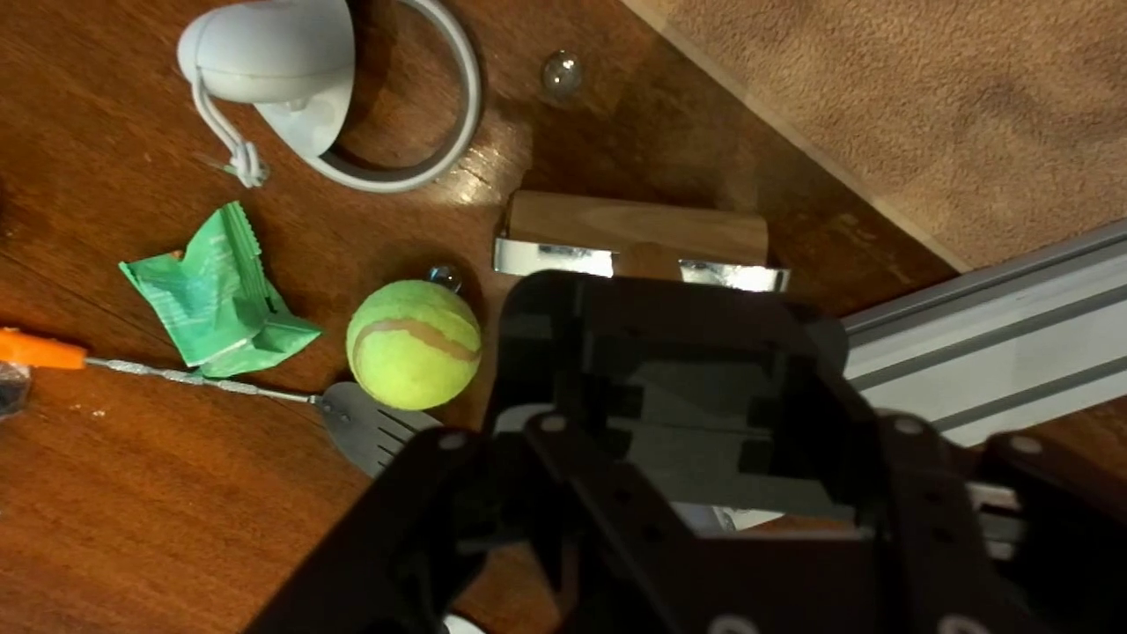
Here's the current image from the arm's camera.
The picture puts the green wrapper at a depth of 29.2 centimetres.
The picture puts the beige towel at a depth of 32.4 centimetres.
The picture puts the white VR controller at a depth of 20.2 centimetres.
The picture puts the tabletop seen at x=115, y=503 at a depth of 37.0 centimetres.
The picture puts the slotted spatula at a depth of 35.1 centimetres.
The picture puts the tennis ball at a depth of 28.9 centimetres.
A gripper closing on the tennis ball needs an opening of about 6.2 centimetres.
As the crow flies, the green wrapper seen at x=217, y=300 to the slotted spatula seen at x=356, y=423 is 9.8 centimetres.
